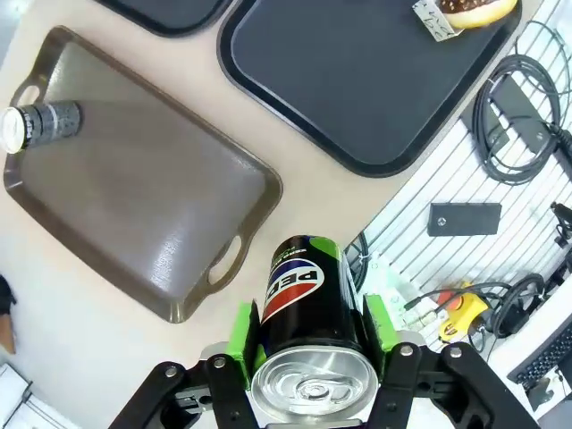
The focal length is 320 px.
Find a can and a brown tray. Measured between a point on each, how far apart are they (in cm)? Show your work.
Can: at (316, 377), depth ≈ 10.5 cm
Brown tray: at (149, 194), depth ≈ 39.8 cm
Gap across the image ≈ 20.8 cm
Depth gap = 39.8 - 10.5 = 29.3 cm
Distance = √(gap across the image² + depth gap²) = √(20.8² + 29.3²) = 35.9 cm
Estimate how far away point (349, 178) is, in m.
0.376
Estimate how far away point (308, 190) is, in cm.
38.5
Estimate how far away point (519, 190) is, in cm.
51.1
